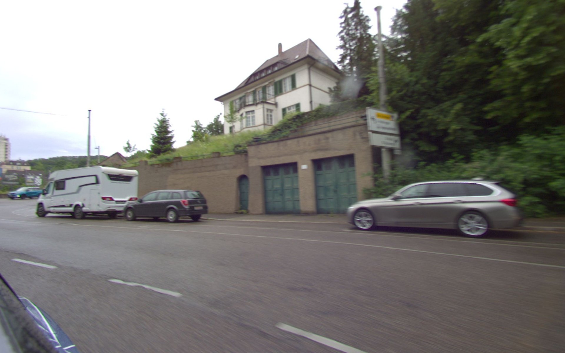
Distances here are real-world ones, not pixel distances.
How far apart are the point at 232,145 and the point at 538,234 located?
18.7m

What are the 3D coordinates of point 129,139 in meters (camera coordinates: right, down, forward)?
(-14.88, -3.50, 29.32)

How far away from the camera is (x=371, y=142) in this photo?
39.2 ft

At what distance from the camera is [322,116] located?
2326 centimetres

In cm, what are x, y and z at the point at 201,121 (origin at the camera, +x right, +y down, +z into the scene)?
(-820, -564, 3123)

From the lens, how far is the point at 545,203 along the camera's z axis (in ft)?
29.7

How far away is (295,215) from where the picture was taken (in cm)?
1430

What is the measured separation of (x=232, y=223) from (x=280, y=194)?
16.1ft

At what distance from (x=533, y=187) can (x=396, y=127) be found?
5.29 meters

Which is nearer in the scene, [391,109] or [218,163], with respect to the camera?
[391,109]

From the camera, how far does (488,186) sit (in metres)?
7.14

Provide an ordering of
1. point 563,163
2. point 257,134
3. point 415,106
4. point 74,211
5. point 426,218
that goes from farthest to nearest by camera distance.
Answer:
point 257,134 → point 74,211 → point 415,106 → point 563,163 → point 426,218

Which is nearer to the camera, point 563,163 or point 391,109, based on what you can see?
point 563,163

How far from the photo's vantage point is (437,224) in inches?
303

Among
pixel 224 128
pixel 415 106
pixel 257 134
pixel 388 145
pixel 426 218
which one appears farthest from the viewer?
pixel 224 128

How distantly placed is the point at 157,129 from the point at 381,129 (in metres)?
21.4

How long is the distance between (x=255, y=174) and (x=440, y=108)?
9.81 metres

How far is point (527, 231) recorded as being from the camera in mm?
6594

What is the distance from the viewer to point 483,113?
13492mm

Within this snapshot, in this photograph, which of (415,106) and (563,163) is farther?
(415,106)

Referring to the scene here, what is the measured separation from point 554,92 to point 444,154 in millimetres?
4511

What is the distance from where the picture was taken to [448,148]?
612 inches

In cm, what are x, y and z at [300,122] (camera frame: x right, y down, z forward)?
(190, -434, 2454)
